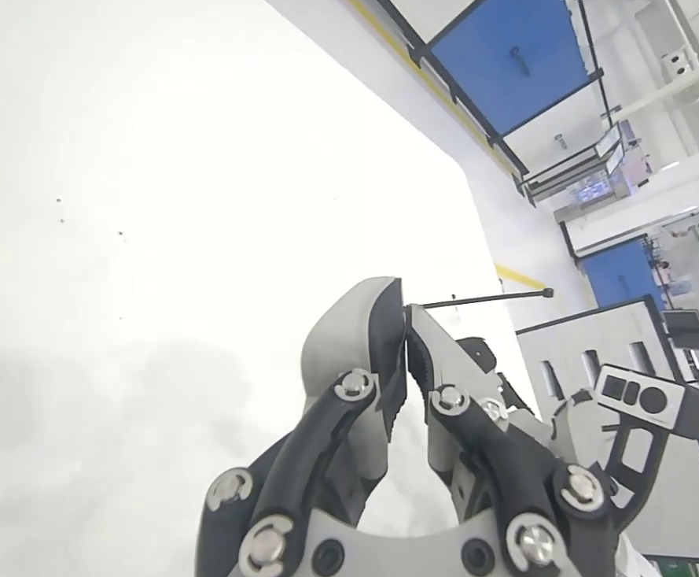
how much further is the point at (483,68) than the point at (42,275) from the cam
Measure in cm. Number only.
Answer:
225.4
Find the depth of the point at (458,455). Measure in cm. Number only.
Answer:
8.2
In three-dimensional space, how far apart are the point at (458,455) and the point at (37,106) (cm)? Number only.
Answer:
27.5
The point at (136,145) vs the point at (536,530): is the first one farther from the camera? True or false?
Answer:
True.
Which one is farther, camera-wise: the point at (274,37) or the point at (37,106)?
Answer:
point at (274,37)
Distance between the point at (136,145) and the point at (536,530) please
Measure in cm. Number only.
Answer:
29.0
